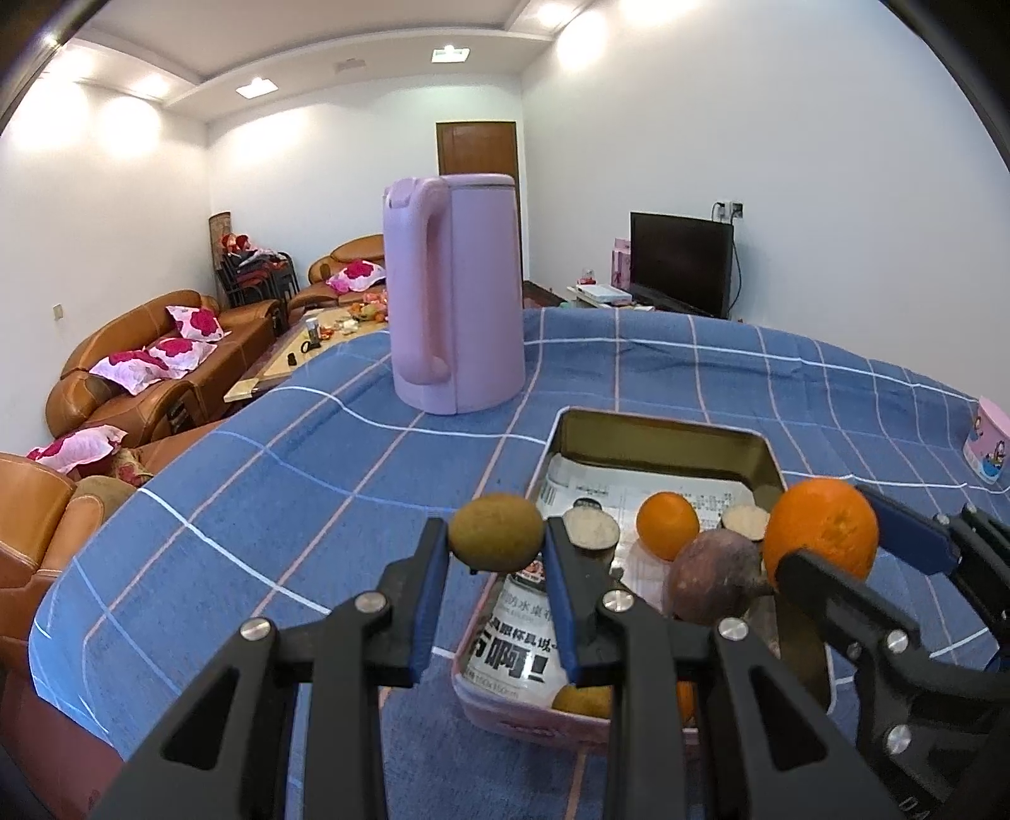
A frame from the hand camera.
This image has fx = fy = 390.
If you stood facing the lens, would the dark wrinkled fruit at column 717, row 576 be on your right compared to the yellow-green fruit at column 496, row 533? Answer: no
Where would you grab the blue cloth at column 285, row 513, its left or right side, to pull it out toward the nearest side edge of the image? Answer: left
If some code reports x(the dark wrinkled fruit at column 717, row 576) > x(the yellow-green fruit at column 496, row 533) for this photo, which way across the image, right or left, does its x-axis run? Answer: right
